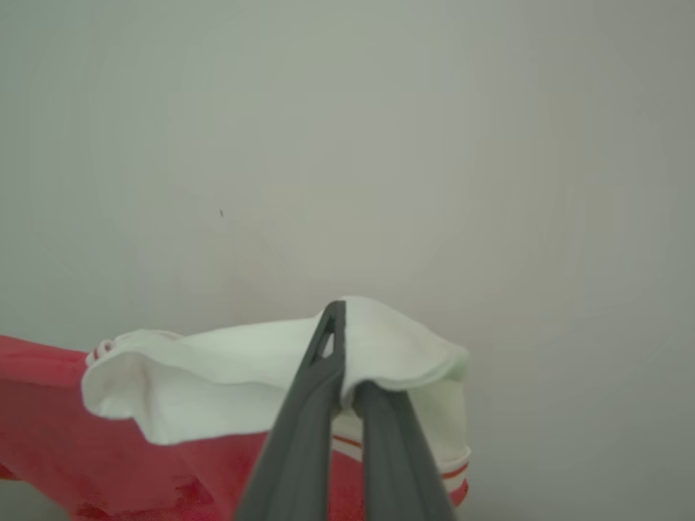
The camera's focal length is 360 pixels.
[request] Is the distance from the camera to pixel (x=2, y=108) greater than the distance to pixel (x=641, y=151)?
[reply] yes
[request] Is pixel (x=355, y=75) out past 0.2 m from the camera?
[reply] yes
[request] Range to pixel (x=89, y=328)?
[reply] 0.620 m
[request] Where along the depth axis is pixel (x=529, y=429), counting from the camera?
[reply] 0.441 m
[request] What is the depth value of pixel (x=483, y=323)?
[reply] 0.392 m
